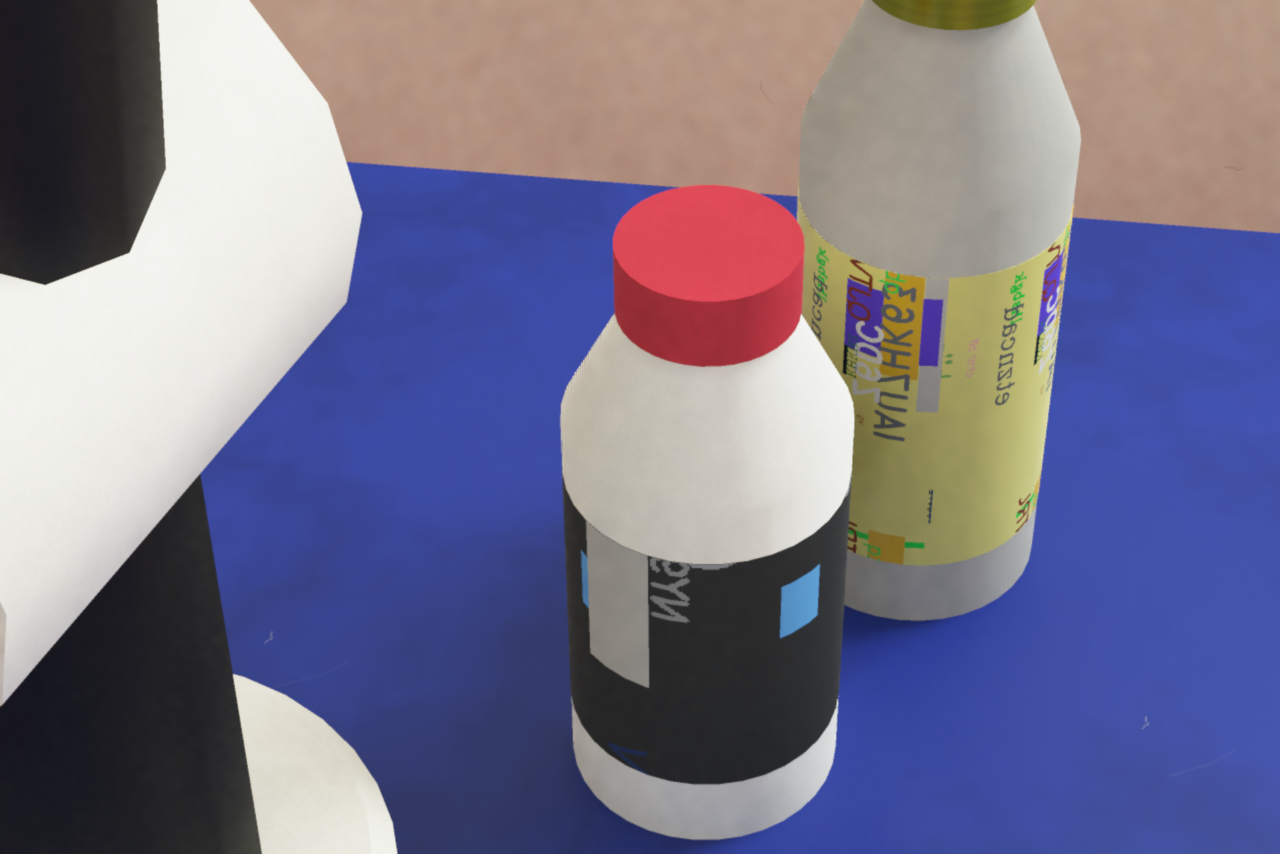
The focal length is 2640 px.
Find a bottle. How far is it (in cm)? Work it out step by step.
Location: (706, 524)
Endpoints: (564, 512), (849, 512)
Span in pixels = 849 - 564 = 285 px
Physical span ≈ 4.7 cm
Depth = focal length × physical span / span in pixels = 2640 × 4.7 / 285 = 43.5 cm
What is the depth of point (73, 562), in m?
0.319
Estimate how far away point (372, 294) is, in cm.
59.0
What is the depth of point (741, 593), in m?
0.431
